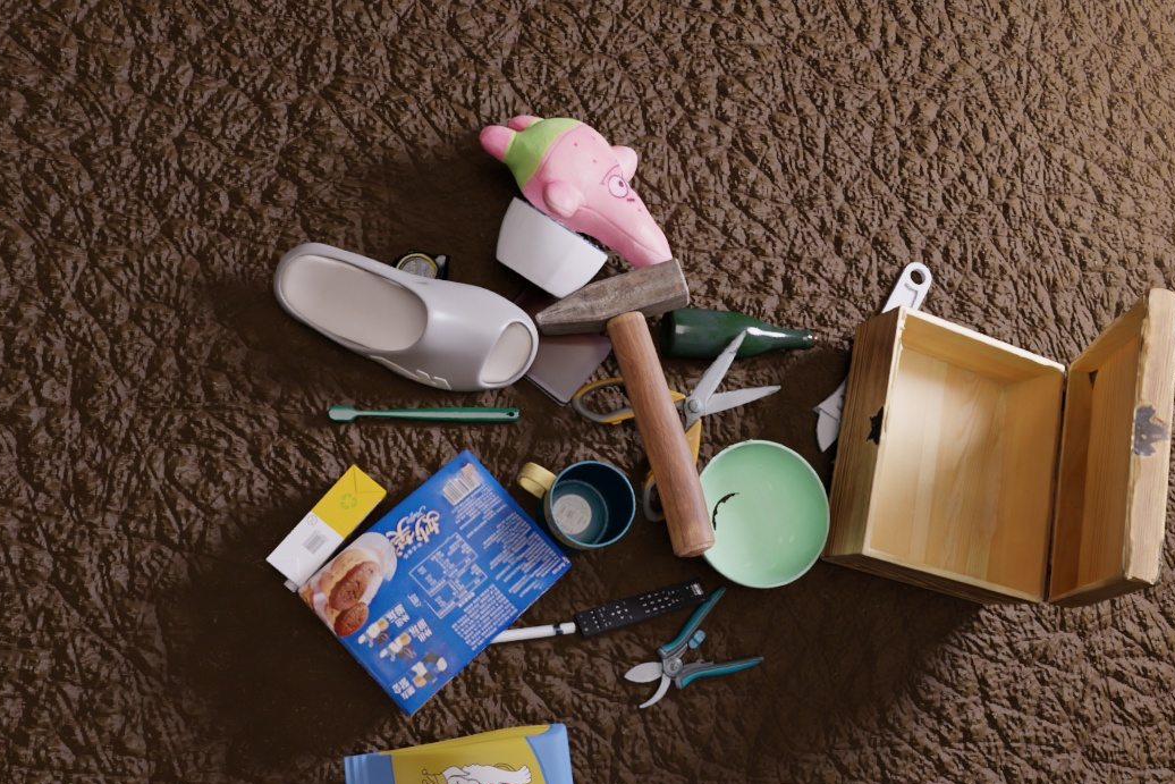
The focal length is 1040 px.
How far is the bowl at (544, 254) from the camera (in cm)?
108.0
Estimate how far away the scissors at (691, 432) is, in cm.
109.8
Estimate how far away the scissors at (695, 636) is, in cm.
107.5
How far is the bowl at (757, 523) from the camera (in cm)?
108.9
